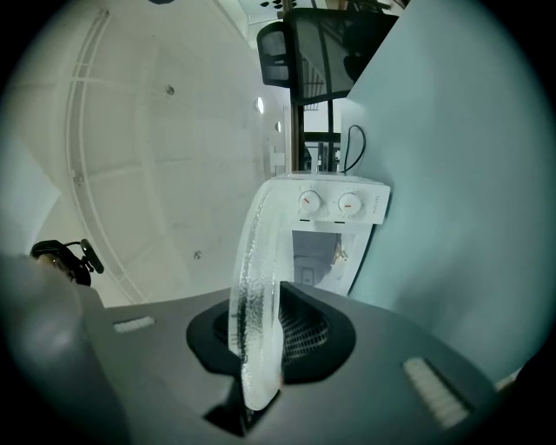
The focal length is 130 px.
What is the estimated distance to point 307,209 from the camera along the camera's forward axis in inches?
8.81

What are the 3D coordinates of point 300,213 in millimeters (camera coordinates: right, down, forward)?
(44, -12, 238)

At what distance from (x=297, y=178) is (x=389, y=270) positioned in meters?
0.254

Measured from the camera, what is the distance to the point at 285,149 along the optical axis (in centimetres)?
566.0

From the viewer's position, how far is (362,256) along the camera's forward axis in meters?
0.306

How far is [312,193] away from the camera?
22.1 centimetres

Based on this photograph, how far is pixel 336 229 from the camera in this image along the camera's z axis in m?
0.273

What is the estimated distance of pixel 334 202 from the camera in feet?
0.750

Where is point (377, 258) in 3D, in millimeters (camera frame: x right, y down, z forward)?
(238, 91, 259)

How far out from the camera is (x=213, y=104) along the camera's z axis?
2.689m

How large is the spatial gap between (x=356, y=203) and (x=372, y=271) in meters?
0.190

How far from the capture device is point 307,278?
0.550 meters

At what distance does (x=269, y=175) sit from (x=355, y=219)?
6191mm

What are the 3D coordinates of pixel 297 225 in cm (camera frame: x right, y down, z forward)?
(4.3, 1.2, 26.3)

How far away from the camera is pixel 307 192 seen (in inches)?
8.75

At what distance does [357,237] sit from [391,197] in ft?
0.386
